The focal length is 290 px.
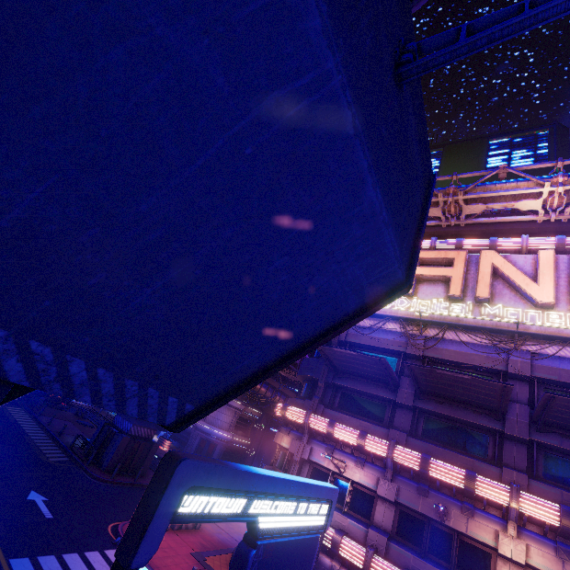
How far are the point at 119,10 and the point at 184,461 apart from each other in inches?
156

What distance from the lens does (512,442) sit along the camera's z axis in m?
14.0

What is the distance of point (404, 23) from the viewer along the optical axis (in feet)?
12.6

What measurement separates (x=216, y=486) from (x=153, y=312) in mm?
2334

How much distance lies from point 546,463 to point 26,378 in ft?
63.0

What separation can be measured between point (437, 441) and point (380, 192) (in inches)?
664

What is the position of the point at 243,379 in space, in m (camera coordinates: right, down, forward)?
(-0.72, 1.63, 5.07)

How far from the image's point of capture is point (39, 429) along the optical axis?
87.9 feet

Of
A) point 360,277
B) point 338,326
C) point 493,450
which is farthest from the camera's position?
point 493,450

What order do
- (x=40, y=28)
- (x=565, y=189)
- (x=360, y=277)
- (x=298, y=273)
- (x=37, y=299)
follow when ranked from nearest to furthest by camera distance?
(x=40, y=28), (x=37, y=299), (x=298, y=273), (x=360, y=277), (x=565, y=189)

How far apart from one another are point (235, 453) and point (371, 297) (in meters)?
50.2

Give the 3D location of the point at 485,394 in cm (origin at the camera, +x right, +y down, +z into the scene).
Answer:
(920, 504, 1349)

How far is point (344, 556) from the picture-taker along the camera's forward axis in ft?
45.0

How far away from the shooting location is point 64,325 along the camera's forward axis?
3245 mm

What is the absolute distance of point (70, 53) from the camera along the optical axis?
1.93 meters

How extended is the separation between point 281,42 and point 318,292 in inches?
112

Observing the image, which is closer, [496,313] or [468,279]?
[496,313]

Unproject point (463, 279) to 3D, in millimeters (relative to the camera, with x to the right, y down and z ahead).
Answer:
(10558, -350, 17411)

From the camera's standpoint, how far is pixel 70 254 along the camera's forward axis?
276 cm

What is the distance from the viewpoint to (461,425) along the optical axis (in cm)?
1541

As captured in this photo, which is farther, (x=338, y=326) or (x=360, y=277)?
(x=338, y=326)

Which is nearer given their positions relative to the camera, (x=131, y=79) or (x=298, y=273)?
(x=131, y=79)

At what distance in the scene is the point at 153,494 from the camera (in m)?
3.12
